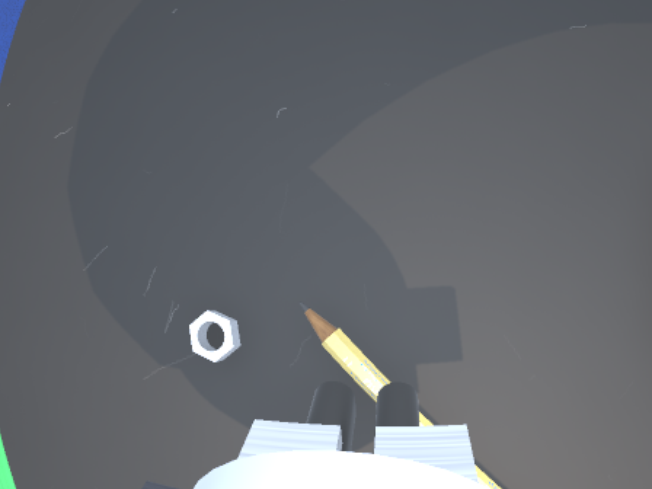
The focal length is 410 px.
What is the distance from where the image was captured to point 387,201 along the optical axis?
0.490 ft

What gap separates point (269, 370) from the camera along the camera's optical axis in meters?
0.143

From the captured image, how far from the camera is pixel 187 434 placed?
14.2 centimetres

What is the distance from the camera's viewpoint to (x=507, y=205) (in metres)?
0.144

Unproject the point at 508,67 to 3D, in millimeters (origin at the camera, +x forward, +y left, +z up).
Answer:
(154, -78, 78)

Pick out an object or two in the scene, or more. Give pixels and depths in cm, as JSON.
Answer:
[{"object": "nut", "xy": [201, 335], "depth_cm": 14.3}]

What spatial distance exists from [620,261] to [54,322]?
245mm

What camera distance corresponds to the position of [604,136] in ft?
0.473

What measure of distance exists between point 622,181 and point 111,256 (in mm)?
220

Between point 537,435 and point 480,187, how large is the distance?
9.9 cm

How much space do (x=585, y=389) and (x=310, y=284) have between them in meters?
0.114

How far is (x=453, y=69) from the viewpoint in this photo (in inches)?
6.17

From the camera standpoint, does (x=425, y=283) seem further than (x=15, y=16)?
No

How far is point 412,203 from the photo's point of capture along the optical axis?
14.8 cm

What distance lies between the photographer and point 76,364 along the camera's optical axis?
15.2 centimetres

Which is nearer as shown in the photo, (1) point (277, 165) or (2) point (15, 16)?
(1) point (277, 165)

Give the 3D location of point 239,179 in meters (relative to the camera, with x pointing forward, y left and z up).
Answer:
(0.157, 0.034, 0.025)
